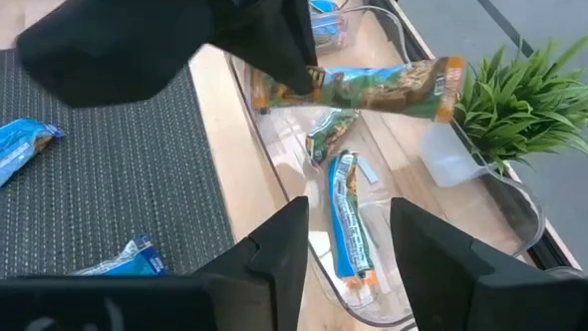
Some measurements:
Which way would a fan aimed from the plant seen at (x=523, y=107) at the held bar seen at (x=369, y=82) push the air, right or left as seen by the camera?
left
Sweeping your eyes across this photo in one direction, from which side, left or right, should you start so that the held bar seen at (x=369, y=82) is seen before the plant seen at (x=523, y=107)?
left
